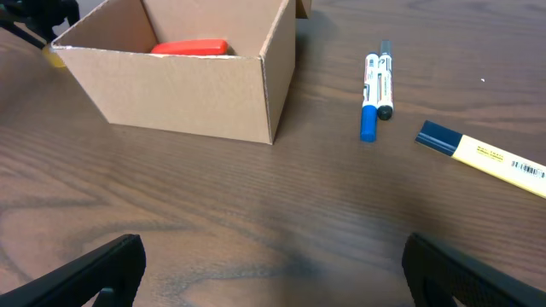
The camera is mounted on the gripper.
The off-center distance of the highlighter at [516, 170] from the gripper centerline is 8 inches right.
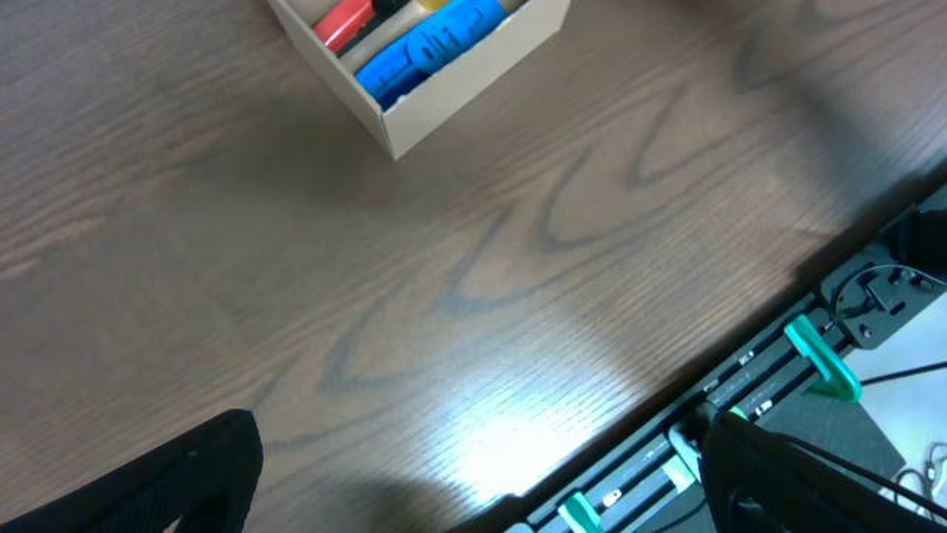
The off-center distance of the highlighter at [446, 36] from the gripper centerline is 1 inch left.
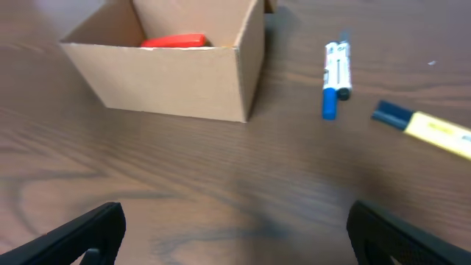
The off-center distance of the blue-capped marker at [331, 73] from the gripper centerline is 5 inches right.
